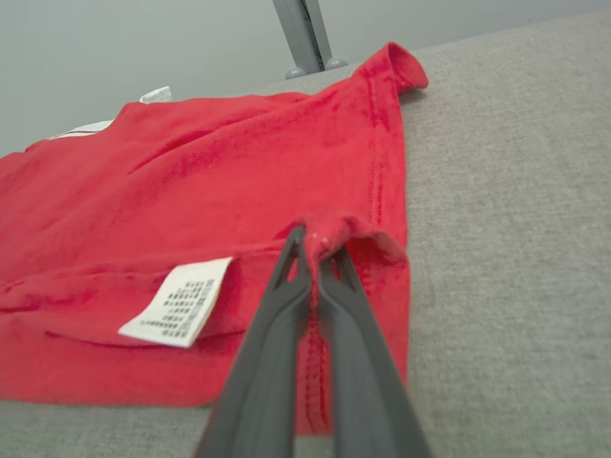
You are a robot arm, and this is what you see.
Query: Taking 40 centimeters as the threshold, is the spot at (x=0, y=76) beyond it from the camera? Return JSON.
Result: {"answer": true}
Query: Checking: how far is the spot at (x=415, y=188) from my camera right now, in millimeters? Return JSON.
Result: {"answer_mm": 163}
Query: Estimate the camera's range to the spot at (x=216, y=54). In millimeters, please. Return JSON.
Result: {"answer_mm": 572}
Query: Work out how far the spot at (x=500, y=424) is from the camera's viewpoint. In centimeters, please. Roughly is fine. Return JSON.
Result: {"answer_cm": 10}
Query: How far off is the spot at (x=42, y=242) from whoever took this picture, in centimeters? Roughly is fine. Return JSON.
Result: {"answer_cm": 21}
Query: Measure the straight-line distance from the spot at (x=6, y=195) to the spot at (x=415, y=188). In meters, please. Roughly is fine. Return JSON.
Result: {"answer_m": 0.33}
